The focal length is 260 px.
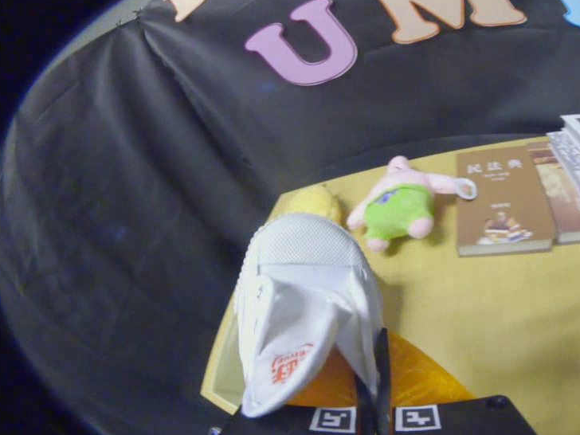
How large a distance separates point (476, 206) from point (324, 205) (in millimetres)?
314

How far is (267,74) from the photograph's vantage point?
0.74m

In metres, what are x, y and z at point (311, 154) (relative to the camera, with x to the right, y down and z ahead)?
(0.069, -0.263, 0.930)

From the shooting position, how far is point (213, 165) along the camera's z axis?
957 millimetres

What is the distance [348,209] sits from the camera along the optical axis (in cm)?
63.5

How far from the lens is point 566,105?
0.33 metres

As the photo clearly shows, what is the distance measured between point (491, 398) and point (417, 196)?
393 millimetres

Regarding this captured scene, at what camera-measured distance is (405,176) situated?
426 millimetres

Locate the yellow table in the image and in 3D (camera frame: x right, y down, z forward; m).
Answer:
(577, 314), at (0.363, 0.148, 0.159)

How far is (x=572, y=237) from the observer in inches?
8.34

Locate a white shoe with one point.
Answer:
(302, 298)

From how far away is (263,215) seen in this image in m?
1.06

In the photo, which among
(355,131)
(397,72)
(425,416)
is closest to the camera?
(425,416)

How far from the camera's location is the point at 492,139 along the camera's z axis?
55.3 cm

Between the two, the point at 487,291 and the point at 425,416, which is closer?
the point at 425,416

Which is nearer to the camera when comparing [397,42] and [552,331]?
[552,331]

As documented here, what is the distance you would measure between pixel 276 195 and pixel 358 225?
61.6 cm

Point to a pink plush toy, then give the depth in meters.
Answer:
(402, 206), 0.396 meters

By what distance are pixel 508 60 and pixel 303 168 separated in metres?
0.82

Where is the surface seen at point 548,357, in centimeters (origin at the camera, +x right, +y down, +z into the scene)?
(30.6, 20.8, 15.7)
